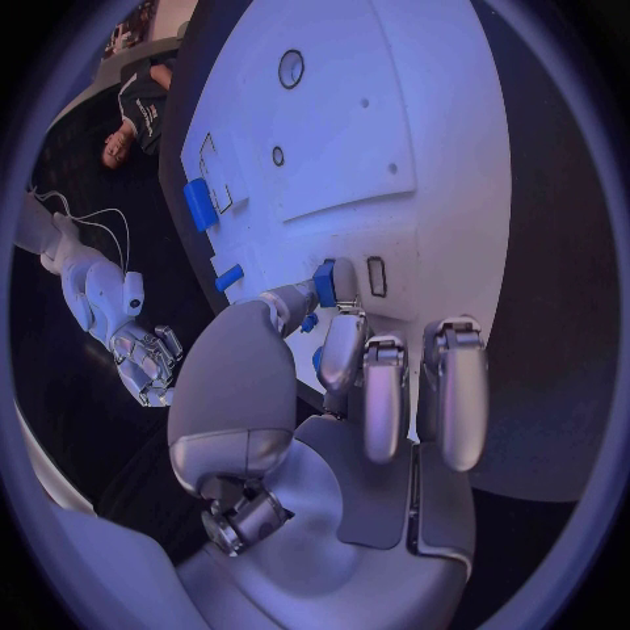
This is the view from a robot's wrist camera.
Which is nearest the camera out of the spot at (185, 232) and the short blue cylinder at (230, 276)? The short blue cylinder at (230, 276) is closer.
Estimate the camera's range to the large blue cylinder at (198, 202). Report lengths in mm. It's about 192 millimetres away.
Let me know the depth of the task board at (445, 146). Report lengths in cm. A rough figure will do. I'd say 6 centimetres.
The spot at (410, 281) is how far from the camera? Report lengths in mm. It's 101 millimetres away.
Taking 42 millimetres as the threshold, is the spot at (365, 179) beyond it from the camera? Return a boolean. True
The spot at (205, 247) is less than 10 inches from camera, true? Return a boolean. False
